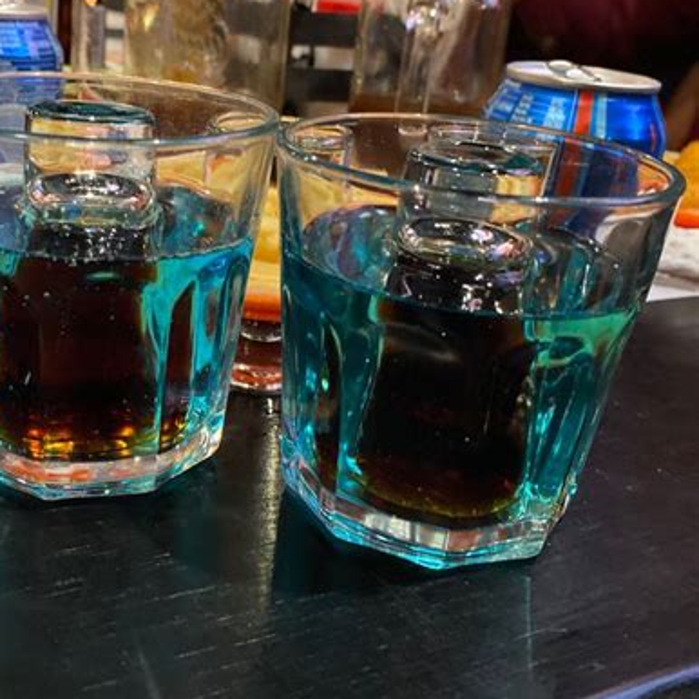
Give the depth of the glass rim located at 488,196 relative to the camera. Round it. Answer in a sentence. It's 38 cm away.
Depth of the spot at 250,145 from the viewer? Round it. Answer in a sentence. It's 41 cm away.
Could you estimate how far the soda can located at 582,102 is from the camera? Round it. Answer in a sentence. It's about 55 cm away.
I'm trying to tell which is farther from the camera, the spot at 517,319 or the spot at 158,15. Answer in a sentence. The spot at 158,15 is the farther one.
Looking at this photo, what's the depth of the spot at 236,162? Round it. Answer in a sentence. It's 41 cm away.
Next, the distance between the glass rim located at 488,196 and the soda can located at 582,102. Round it. Tell me briefly. approx 18 cm
distance the spot at 250,145 and the spot at 158,15
Round it. Tell me briefly. Straight line: 25 cm.
